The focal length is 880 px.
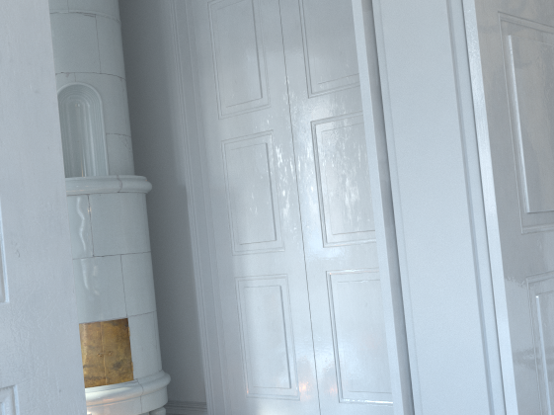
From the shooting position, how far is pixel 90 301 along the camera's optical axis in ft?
14.2

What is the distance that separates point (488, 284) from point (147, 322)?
8.45ft

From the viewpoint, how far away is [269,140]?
4.39 meters

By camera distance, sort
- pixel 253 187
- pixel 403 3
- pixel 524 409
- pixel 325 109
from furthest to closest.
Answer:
pixel 253 187, pixel 325 109, pixel 403 3, pixel 524 409

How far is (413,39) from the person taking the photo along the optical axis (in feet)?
7.87

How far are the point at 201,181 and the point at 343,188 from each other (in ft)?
3.14

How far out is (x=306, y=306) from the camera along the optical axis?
14.0ft

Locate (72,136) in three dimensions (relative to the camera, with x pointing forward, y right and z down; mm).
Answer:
(4516, -1041, -360)

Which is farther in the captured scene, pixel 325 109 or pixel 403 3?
pixel 325 109

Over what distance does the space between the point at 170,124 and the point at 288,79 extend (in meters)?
0.96

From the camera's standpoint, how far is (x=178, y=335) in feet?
16.4

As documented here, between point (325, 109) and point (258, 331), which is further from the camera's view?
point (258, 331)

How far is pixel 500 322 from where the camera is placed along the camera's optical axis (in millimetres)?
2238

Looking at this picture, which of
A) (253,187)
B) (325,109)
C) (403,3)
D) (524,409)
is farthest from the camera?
(253,187)

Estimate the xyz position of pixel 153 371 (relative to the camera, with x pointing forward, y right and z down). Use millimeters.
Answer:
(4524, -634, 841)

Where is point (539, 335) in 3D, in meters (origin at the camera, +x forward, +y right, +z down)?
(2.36, 0.72, 0.35)

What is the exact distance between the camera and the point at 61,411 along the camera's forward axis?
4.13 feet

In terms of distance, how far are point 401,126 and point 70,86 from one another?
2480mm

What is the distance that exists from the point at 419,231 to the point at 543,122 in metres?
0.49

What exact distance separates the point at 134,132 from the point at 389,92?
2956mm

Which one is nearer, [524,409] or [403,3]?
[524,409]

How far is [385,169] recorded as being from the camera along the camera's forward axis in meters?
2.51

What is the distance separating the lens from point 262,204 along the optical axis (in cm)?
443
